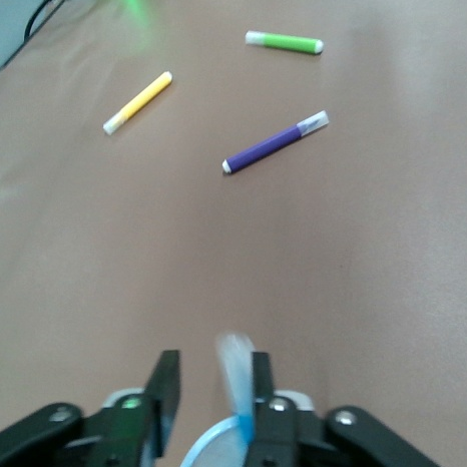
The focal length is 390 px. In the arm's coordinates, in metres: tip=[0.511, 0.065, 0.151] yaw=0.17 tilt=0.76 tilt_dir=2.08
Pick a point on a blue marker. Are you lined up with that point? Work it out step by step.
Blue marker: at (239, 378)
Spot straight below the gripper: (291, 425)
Gap right in the image ~ -0.010 m
Gap up in the image ~ 0.013 m
Image right, in the arm's axes = (cos(yaw), sin(yaw)) = (cos(0.17), sin(0.17)) = (0.986, 0.169)
Image up, in the arm's axes = (-sin(yaw), cos(yaw)) = (-0.169, 0.986)
Move = gap right * image right + gap up * image up = -0.010 * (0.986, 0.169) + 0.013 * (-0.169, 0.986) = (-0.012, 0.011) m
Target = tip + move = (0.511, 0.065) + (-0.012, 0.011) = (0.499, 0.076) m
Length of the move = sqrt((-0.012)**2 + 0.011**2) = 0.016 m
Lined up (within 0.02 m)? 0.016 < 0.02, so yes
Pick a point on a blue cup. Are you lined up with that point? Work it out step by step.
Blue cup: at (214, 447)
Spot straight below the gripper: (291, 425)
Gap right in the image ~ -0.027 m
Gap up in the image ~ -0.021 m
Image right, in the arm's axes = (cos(yaw), sin(yaw)) = (cos(0.17), sin(0.17)) = (0.986, 0.169)
Image up, in the arm's axes = (-sin(yaw), cos(yaw)) = (-0.169, 0.986)
Move = gap right * image right + gap up * image up = -0.027 * (0.986, 0.169) + (-0.021) * (-0.169, 0.986) = (-0.023, -0.025) m
Target = tip + move = (0.511, 0.065) + (-0.023, -0.025) = (0.488, 0.040) m
Length of the move = sqrt((-0.023)**2 + (-0.025)**2) = 0.034 m
Lined up (within 0.02 m)? 0.034 >= 0.02, so no
